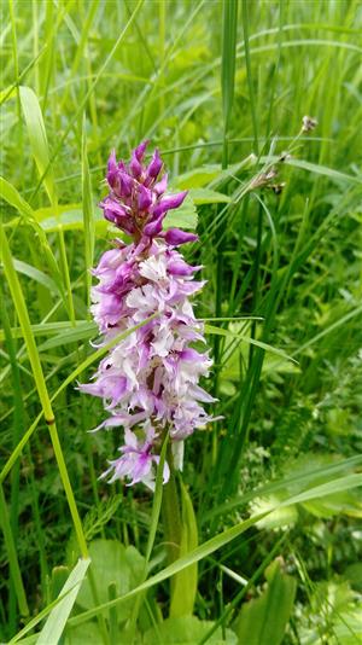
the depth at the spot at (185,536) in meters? 0.376 m.
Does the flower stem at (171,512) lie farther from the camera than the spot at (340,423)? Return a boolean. False
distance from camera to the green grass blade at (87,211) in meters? 0.360 m.
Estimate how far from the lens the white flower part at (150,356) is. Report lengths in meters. 0.350 m.
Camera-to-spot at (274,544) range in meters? 0.438 m.
